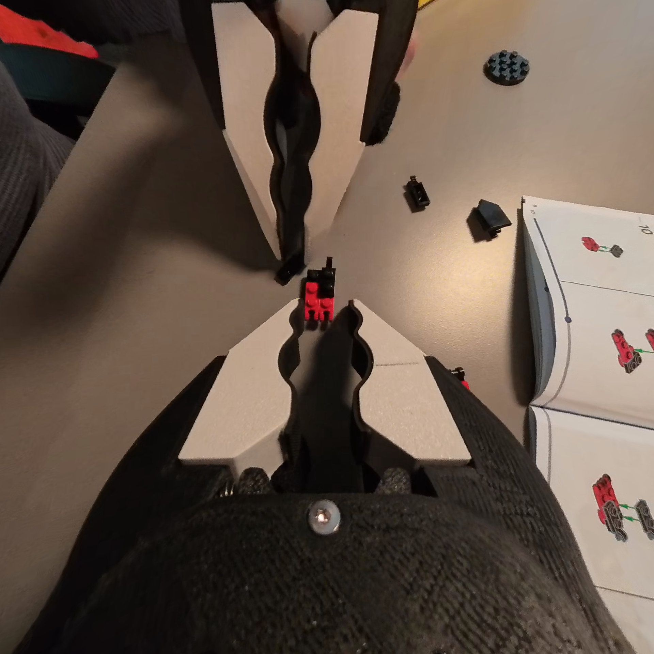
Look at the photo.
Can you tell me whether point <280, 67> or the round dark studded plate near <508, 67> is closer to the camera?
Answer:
point <280, 67>
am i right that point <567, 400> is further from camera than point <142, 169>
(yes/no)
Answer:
no
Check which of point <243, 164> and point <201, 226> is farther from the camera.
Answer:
point <201, 226>
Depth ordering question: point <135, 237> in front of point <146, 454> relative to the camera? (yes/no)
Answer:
no
